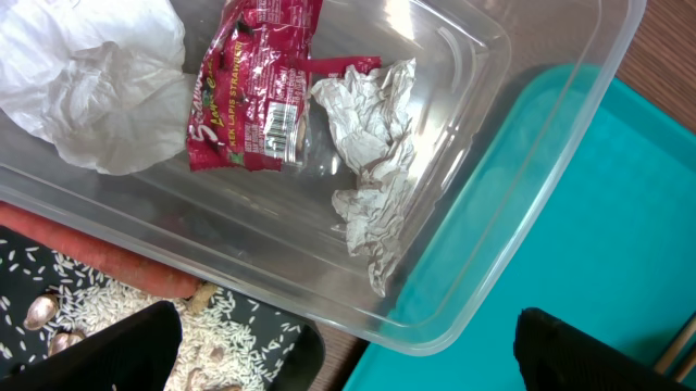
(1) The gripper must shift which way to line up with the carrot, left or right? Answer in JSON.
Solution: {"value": "left"}
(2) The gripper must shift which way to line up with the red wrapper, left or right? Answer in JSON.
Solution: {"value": "left"}
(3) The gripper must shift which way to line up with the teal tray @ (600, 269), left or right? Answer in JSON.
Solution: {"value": "right"}
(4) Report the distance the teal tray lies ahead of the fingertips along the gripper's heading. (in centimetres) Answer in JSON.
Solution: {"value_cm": 15.8}
